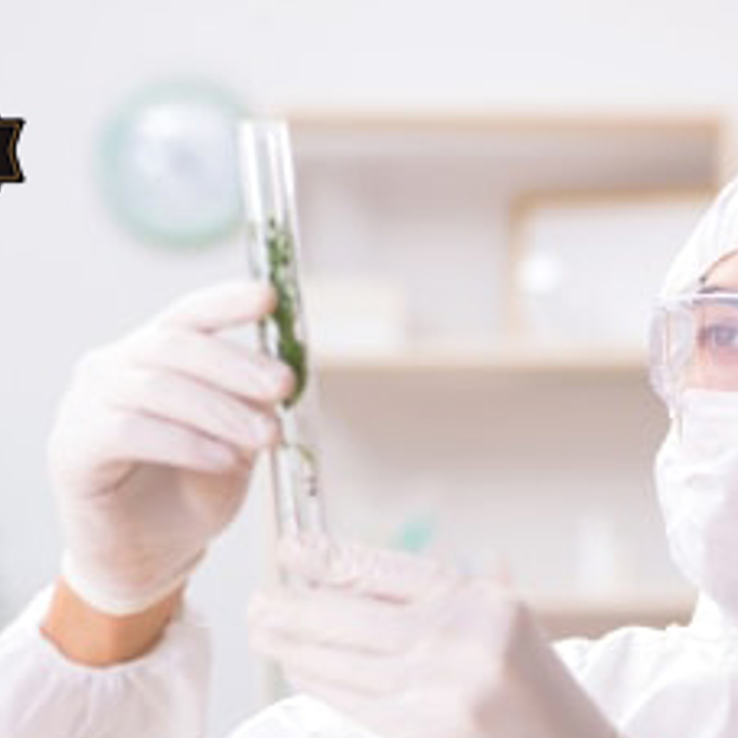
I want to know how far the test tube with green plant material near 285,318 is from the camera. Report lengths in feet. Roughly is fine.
Around 5 ft.
